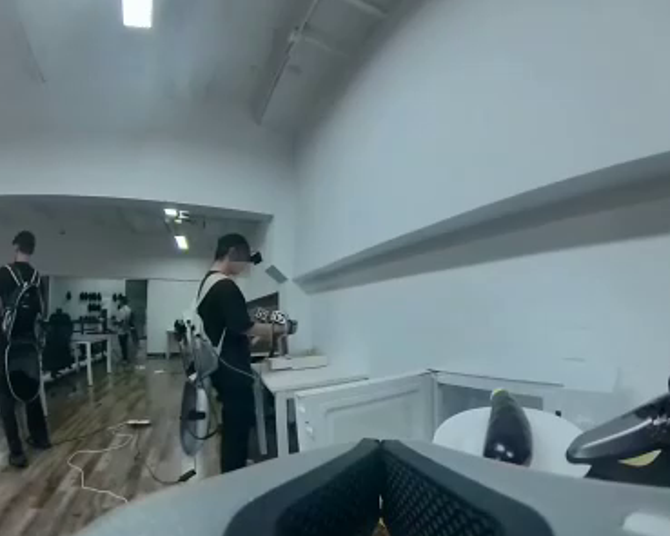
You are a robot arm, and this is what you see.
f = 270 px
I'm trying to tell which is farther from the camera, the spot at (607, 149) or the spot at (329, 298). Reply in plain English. For the spot at (607, 149) versus the spot at (329, 298), the deeper object is the spot at (329, 298).
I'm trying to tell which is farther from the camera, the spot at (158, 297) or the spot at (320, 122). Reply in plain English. For the spot at (158, 297) versus the spot at (320, 122), the deeper object is the spot at (158, 297).
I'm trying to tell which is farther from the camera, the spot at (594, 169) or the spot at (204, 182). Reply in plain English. For the spot at (594, 169) versus the spot at (204, 182), the deeper object is the spot at (204, 182).
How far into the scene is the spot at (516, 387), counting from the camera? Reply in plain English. The distance from the camera to the spot at (516, 387) is 1.5 ft.
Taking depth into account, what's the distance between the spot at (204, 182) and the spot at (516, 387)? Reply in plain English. The estimated distance from the spot at (516, 387) to the spot at (204, 182) is 9.4 ft.
